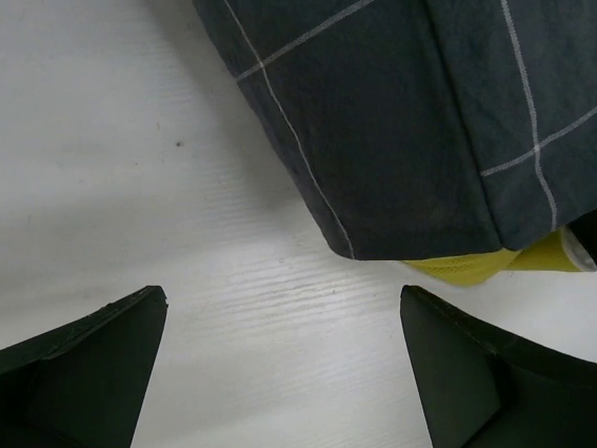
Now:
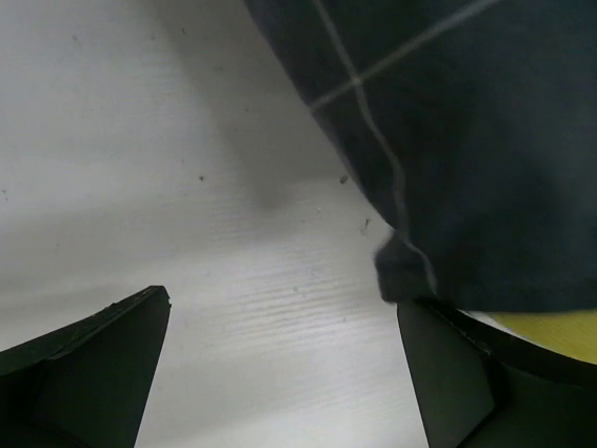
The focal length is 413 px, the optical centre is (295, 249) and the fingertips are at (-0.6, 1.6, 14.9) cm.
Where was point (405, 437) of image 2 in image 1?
[398, 411]
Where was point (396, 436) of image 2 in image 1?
[388, 412]
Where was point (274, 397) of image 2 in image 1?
[271, 386]
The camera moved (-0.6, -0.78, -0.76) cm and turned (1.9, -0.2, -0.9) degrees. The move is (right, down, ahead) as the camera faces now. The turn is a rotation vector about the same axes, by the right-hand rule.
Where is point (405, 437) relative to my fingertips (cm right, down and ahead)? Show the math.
Same point in image 1: (398, 411)
Lens distortion: small
With the camera's turn undone = (398, 411) rotated by (-1.9, 0.2, 0.9) degrees = (398, 429)
Shift in y = 429 - 437 = -8 px, too small to triangulate
Depth ~ 25.9 cm
Right of the camera = (x - centre x) * depth / focal length = (405 - 295) * 25.9 / 413 = 6.9 cm
Down from the camera = (y - centre y) * depth / focal length = (437 - 249) * 25.9 / 413 = 11.8 cm
From the fingertips = (right, down, depth) - fingertips = (6.9, 11.8, 25.9) - (-0.6, 1.6, 14.9) = (7.5, 10.2, 11.0) cm
Between the fingers? no
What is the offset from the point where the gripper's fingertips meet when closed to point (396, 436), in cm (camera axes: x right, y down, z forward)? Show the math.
Same point in image 1: (388, 412)
Lens distortion: small
With the camera's turn undone = (388, 412) rotated by (-1.9, 0.2, 0.9) degrees = (388, 430)
Shift in x = 388 - 396 = -8 px, too small to triangulate
Depth ~ 25.7 cm
Right of the camera ~ 6.3 cm
Down from the camera ~ 11.8 cm
From the fingertips = (right, down, depth) - fingertips = (6.3, 11.8, 25.7) - (-0.6, 1.6, 14.9) = (6.9, 10.2, 10.8) cm
Between the fingers? no
